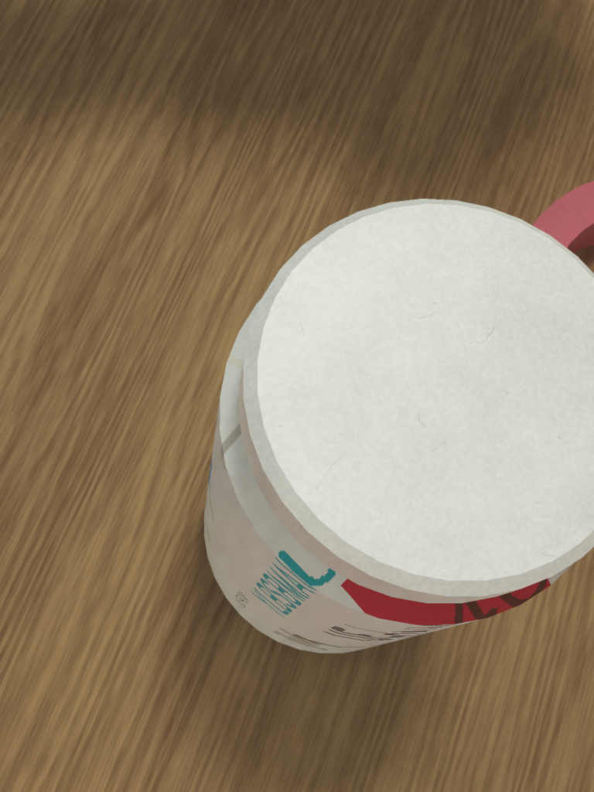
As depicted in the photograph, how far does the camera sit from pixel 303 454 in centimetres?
14.0

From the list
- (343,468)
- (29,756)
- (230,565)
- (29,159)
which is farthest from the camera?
(29,159)

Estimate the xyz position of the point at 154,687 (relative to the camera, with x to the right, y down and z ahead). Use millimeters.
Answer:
(-38, 78, 256)

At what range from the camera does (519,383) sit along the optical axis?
0.147m

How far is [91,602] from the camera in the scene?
26.0cm

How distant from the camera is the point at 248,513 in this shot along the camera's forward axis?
0.156m

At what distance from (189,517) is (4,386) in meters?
0.065

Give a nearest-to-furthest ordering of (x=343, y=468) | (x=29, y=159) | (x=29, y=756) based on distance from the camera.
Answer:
(x=343, y=468), (x=29, y=756), (x=29, y=159)

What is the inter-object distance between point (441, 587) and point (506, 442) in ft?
0.079

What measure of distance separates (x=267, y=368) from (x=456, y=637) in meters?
0.153

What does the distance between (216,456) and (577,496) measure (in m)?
0.066

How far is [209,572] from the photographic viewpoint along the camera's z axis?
0.266m

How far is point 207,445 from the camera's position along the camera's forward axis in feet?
0.909

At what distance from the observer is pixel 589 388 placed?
0.148 metres

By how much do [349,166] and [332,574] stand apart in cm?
18.9

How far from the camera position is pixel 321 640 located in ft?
0.710

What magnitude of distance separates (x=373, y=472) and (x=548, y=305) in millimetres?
40

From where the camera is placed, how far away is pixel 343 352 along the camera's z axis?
145 millimetres

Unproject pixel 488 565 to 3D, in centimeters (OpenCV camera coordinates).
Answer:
(2.8, 2.4, 13.8)

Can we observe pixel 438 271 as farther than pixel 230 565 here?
No

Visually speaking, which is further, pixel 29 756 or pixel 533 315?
pixel 29 756

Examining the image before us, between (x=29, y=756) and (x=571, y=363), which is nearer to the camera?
(x=571, y=363)

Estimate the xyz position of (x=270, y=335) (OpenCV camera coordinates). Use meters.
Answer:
(-0.004, -0.009, 0.144)
